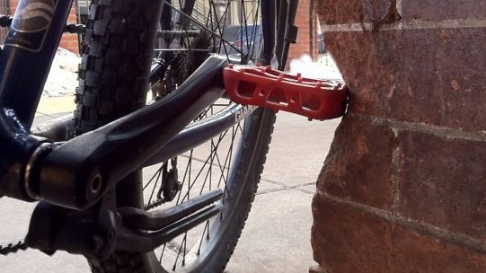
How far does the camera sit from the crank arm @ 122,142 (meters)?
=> roughly 0.607 m
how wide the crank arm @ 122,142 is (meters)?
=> roughly 0.036 m
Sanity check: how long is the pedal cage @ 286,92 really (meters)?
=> roughly 0.095 m
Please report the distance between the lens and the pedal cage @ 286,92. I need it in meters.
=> roughly 0.644 m
